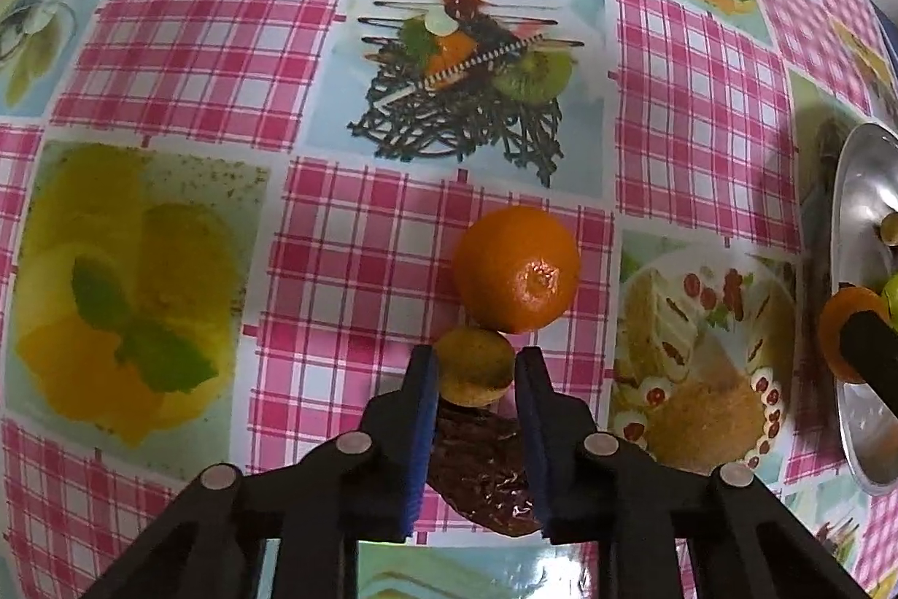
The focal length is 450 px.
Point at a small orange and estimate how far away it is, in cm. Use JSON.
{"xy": [519, 261], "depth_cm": 12.5}
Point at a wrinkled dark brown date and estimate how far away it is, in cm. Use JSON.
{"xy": [478, 455], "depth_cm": 11.6}
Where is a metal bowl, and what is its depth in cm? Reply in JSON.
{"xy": [855, 241], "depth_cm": 21.0}
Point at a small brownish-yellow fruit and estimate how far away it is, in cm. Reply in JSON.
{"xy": [473, 357], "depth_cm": 12.7}
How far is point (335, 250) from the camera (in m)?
0.145
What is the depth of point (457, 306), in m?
0.151
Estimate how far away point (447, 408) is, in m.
0.127
